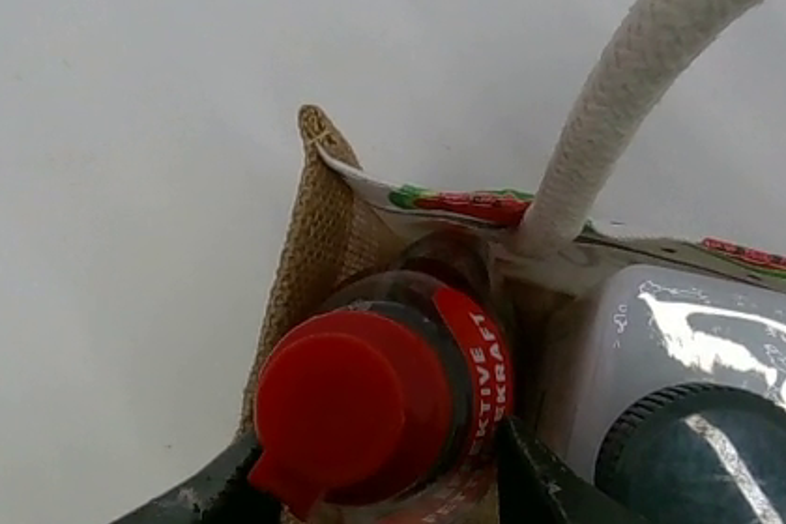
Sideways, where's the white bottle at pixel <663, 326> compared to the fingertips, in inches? 2.0 in to the right, approximately.
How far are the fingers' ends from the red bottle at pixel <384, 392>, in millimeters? approx 48 mm
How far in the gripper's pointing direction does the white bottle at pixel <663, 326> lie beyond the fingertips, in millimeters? I'd say 5 mm.
